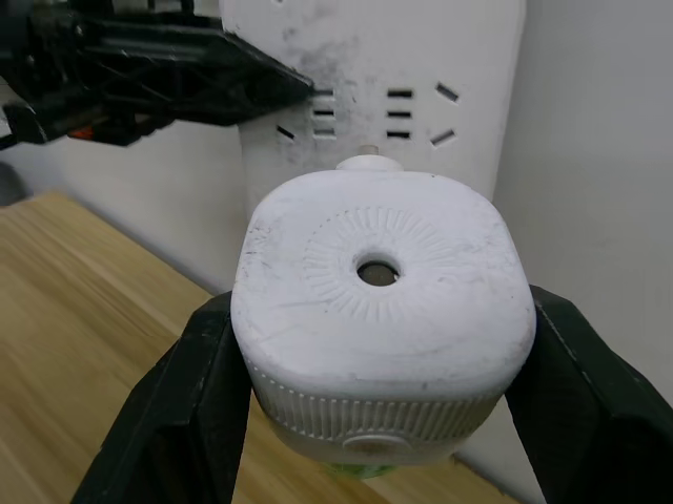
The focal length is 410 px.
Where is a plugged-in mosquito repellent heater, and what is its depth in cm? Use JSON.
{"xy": [384, 314], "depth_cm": 7.0}
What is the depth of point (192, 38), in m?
0.125
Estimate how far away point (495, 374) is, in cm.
6.5
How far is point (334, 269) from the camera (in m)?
0.078
